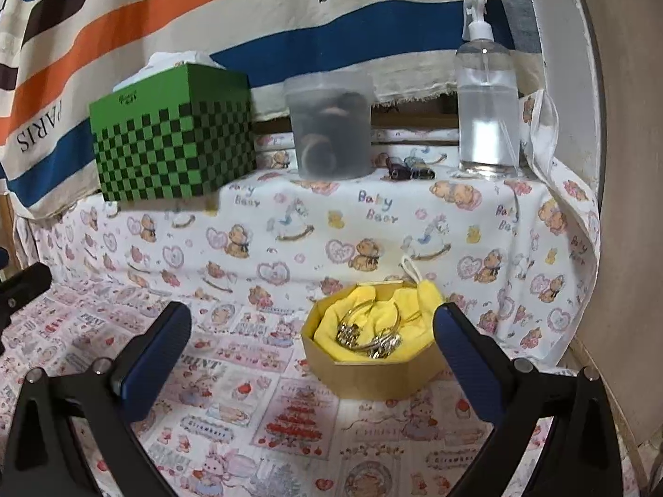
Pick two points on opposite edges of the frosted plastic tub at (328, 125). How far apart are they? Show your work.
Actual span ≈ 8.0 cm
Edges: (292, 130), (371, 121)
Apparent span = √((371 − 292)² + (130 − 121)²) = 80 px
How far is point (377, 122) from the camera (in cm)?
36.2
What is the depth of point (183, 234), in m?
0.310
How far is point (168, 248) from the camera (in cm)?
32.2
